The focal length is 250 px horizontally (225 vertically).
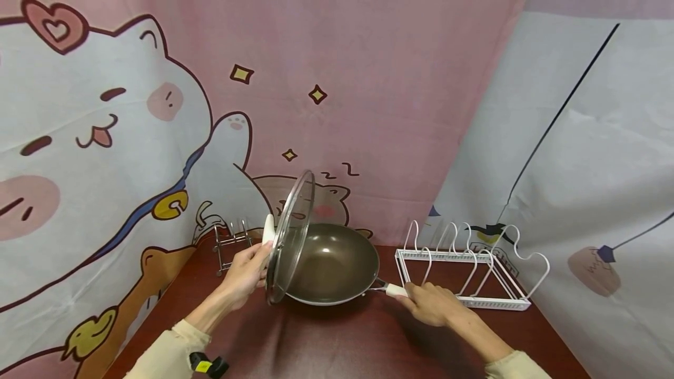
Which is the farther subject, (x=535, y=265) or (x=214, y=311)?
(x=535, y=265)

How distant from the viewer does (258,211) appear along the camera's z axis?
0.784 meters

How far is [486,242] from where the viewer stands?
0.828 meters

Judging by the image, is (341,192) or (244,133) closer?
(244,133)

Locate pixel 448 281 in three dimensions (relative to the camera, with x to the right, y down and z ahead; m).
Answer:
(0.355, 0.301, 0.740)

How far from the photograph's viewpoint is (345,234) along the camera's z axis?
2.514 feet

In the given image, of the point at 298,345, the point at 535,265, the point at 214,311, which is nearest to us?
the point at 214,311

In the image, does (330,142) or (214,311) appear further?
(330,142)

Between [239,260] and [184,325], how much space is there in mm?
132

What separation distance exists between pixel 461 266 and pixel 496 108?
0.507 meters

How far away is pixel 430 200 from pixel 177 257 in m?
0.764

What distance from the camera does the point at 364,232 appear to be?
81.8cm

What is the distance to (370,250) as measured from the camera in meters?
0.765

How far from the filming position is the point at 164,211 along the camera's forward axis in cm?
62.5

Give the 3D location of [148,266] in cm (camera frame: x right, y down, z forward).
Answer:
(-44.8, 20.6, 61.1)

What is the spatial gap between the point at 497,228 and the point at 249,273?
0.762m

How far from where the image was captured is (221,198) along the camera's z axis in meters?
0.776

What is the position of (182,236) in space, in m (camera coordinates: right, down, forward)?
(-0.427, 0.147, 0.716)

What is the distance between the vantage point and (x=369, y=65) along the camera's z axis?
0.513 m

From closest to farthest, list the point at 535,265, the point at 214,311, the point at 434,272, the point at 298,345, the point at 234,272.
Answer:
1. the point at 214,311
2. the point at 234,272
3. the point at 298,345
4. the point at 535,265
5. the point at 434,272

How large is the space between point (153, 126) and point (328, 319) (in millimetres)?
627

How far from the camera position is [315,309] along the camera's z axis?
61.1cm

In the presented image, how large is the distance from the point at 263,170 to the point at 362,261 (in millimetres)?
423
